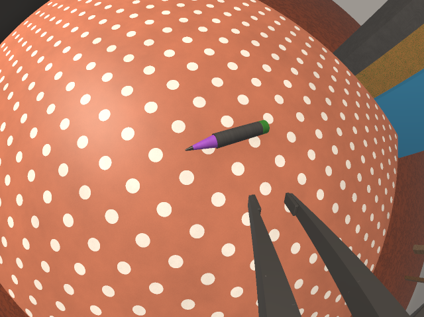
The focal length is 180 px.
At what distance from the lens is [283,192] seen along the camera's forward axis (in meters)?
0.18

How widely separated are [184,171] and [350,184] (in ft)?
0.75

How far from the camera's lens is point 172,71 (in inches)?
7.19

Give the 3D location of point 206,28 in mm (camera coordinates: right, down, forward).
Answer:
(-8, -187, 211)

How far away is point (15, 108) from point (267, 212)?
0.34m

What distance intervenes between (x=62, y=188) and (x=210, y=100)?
17.8cm

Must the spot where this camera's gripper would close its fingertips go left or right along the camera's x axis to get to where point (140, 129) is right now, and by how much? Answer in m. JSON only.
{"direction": "left", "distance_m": 0.108}

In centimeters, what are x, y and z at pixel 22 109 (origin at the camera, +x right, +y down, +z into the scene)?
(-24.4, -6.3, 13.3)

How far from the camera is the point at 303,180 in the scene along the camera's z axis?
18.6 cm

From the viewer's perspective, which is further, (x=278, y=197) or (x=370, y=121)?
(x=370, y=121)

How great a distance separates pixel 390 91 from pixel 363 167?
1546 mm

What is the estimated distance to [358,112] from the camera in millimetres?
245

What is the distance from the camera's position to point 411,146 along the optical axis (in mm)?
1038

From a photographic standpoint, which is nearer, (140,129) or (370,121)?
(140,129)

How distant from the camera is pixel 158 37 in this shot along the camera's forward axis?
19.1cm

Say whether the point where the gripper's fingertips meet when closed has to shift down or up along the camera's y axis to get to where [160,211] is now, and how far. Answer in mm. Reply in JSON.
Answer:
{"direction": "down", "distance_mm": 20}

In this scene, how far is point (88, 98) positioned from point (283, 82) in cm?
23.9

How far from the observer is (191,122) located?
174mm

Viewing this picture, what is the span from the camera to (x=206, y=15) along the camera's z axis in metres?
0.22

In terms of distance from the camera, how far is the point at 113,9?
0.19m

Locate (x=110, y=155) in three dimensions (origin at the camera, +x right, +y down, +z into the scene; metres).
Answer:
(-0.095, -0.003, 0.150)

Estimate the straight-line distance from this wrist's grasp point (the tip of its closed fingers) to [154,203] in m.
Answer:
0.10

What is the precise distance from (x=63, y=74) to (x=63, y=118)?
71 millimetres

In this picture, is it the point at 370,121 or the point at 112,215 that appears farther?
the point at 370,121

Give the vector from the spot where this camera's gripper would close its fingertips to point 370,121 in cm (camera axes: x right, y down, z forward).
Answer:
(27.0, -10.0, 13.7)
